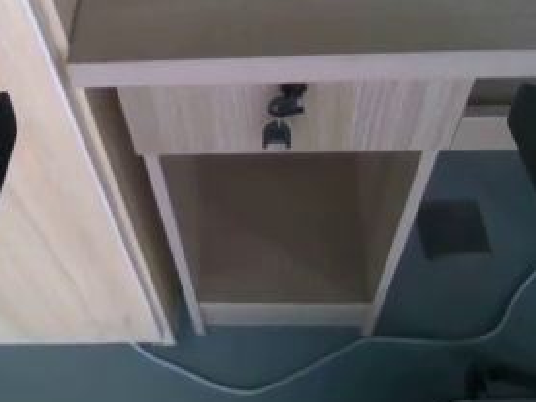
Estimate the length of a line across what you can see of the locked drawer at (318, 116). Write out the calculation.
True span ~ 28.5 cm
Edges: (127, 120), (461, 114)
Apparent span = sqrt((461 - 127)**2 + (120 - 114)**2) = 334 px
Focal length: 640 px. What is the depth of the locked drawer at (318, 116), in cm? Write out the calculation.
Depth = focal length * true span / apparent span = 640 * 28.5 / 334 = 54.6 cm
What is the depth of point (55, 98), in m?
0.513
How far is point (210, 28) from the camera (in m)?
0.495
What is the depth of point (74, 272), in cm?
77.0
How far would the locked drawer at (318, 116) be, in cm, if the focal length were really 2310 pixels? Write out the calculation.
Depth = focal length * true span / apparent span = 2310 * 28.5 / 334 = 197.1 cm
